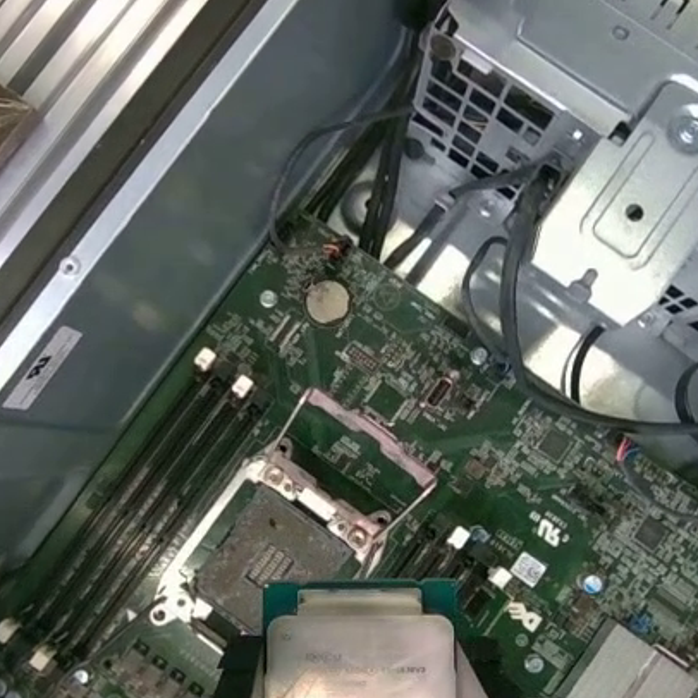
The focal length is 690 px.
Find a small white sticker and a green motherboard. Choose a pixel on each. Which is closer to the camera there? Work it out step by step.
Small white sticker: at (43, 367), depth ≈ 20.6 cm
Green motherboard: at (322, 365), depth ≈ 31.6 cm
Depths: 20.6 < 31.6
Closer to the camera: small white sticker
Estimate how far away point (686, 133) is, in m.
0.237
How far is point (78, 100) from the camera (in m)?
0.351
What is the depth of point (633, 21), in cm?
24.0
